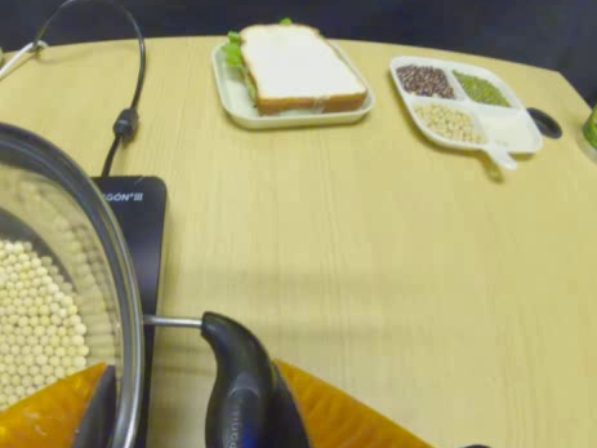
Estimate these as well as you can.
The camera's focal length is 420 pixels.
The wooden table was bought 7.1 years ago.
What's the straight distance from the compartment dish near (463, 98) over to the sandwich plate near (293, 72)? Answer: About 196 millimetres.
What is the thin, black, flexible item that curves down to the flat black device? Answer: A cable
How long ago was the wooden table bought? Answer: 7.1 years ago
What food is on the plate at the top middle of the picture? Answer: A sandwich
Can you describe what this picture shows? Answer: A gripper's orange fingers are over a light wooden table with a glass-sided container of pale round beads or beans, a sandwich on a plate, and a divided dish of beans.
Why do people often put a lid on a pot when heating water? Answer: A lid keeps the heat in, so the water boils sooner.
